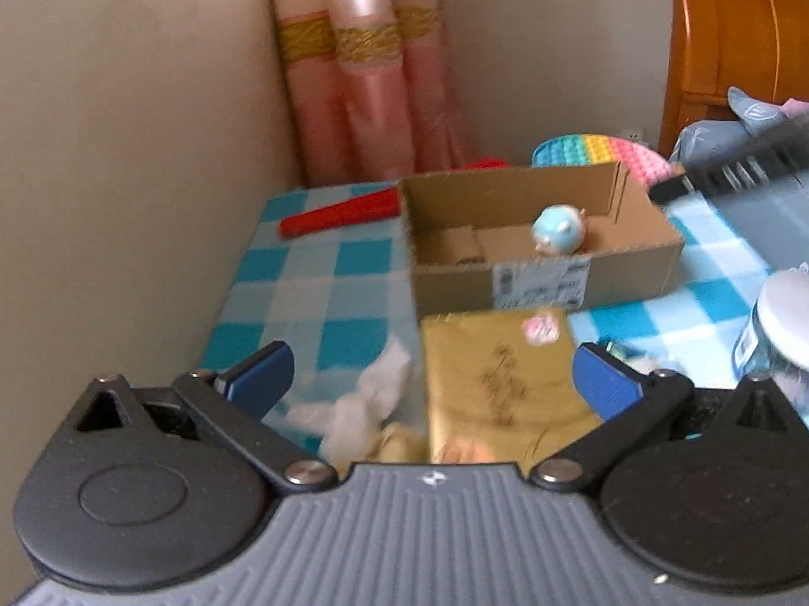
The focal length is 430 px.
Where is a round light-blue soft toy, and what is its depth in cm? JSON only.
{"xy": [558, 228], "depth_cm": 36.0}
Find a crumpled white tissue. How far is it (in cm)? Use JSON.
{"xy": [362, 404], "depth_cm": 23.3}
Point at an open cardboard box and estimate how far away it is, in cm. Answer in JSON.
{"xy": [457, 282], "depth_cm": 29.7}
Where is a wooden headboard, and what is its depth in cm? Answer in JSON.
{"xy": [749, 18], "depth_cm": 82.3}
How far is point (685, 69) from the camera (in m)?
0.904
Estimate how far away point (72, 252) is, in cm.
18.0
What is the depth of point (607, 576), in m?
0.038
